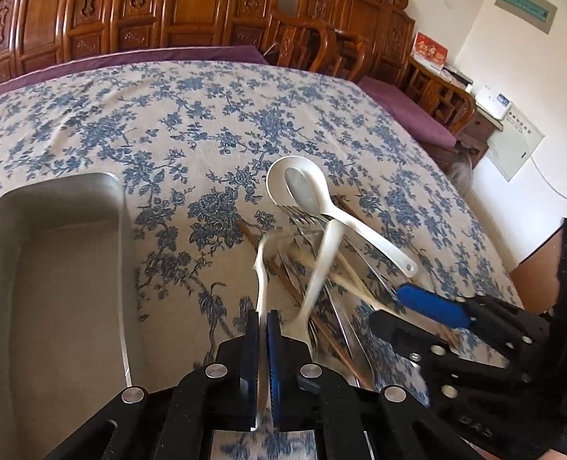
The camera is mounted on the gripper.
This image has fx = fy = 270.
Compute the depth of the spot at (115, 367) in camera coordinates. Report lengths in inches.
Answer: The spot at (115, 367) sits about 5.2in away.
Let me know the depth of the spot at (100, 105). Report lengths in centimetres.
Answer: 30.0cm, roughly.
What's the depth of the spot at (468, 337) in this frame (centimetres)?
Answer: 22.7cm.
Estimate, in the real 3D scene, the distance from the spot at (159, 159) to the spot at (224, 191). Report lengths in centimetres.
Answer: Around 8.5cm.
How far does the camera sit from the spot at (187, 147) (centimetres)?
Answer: 28.1cm or so.
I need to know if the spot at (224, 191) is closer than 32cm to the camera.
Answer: yes
